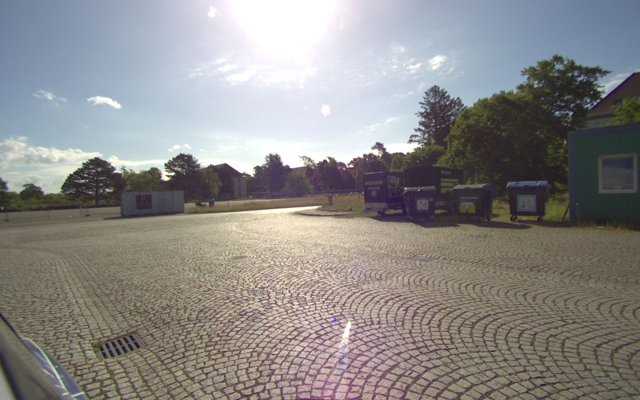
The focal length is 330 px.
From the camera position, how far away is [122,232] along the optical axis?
15.8 m

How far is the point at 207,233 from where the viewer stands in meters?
13.2

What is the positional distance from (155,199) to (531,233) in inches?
1426

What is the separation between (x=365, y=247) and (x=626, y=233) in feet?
20.8

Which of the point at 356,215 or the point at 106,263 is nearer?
the point at 106,263

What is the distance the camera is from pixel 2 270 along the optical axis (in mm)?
7545

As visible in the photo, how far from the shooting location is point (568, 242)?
7.36m

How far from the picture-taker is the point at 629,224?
923 centimetres

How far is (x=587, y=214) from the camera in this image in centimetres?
1047

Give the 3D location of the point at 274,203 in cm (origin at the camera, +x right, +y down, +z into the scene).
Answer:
(-555, 58, 4598)

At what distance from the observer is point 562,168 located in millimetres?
32034

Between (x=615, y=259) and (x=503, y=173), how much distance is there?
30939 millimetres

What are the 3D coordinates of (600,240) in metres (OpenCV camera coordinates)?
(6.41, 0.91, 7.47)

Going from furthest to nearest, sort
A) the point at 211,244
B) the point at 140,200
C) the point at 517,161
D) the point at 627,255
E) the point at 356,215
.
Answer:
the point at 140,200 > the point at 517,161 > the point at 356,215 > the point at 211,244 > the point at 627,255

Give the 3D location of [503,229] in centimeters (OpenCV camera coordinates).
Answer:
(557, 89, 985)

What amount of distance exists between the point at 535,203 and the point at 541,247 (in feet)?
18.7

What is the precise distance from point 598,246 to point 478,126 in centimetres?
2752

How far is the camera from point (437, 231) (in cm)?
1043

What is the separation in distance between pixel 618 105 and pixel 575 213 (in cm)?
4835

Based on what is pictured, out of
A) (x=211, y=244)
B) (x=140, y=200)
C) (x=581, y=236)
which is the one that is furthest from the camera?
(x=140, y=200)

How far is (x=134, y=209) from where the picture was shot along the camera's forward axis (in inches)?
1389

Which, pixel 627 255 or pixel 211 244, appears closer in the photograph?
pixel 627 255

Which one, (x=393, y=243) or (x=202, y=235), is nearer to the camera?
(x=393, y=243)
